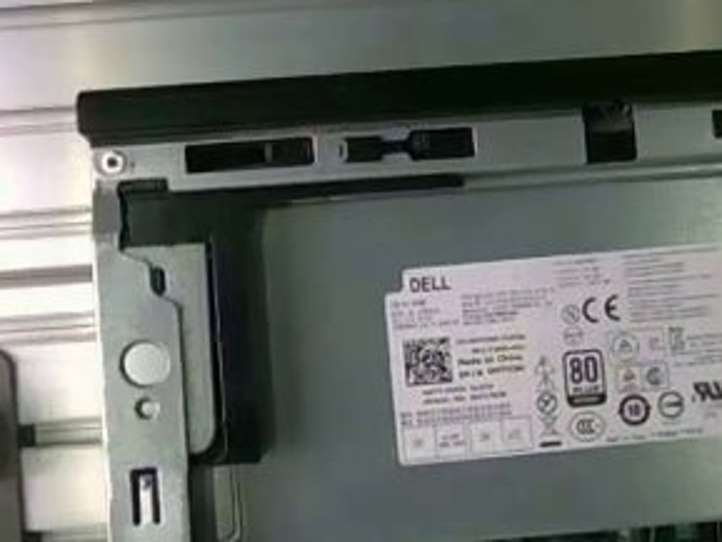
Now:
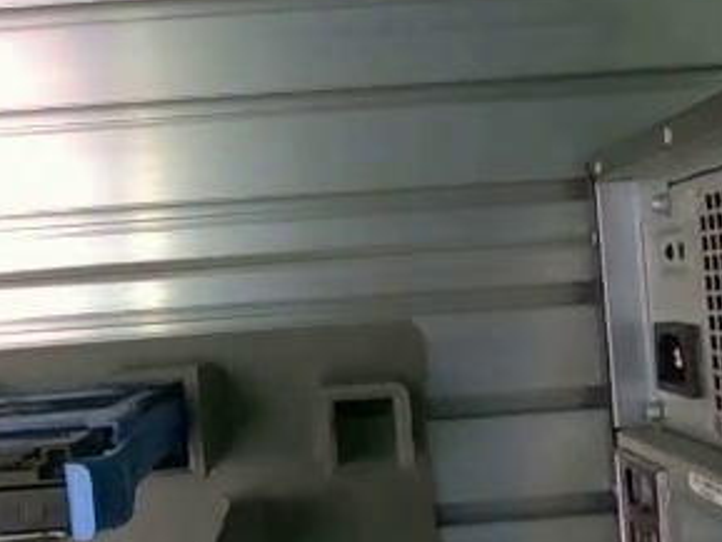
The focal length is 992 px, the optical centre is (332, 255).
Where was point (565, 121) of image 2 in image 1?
hidden
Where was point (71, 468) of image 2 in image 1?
out of view
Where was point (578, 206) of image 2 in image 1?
hidden
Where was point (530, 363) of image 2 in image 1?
hidden
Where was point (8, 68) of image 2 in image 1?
out of view
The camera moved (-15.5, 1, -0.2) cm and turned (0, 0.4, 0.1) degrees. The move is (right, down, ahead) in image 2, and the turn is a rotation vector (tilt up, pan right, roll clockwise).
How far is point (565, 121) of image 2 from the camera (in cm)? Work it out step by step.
Match in image 1: hidden, so can't triangulate
Estimated depth ≈ 37.9 cm
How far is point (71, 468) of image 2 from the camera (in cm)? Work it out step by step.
Match in image 1: out of view, so can't triangulate
Estimated depth ≈ 20.7 cm
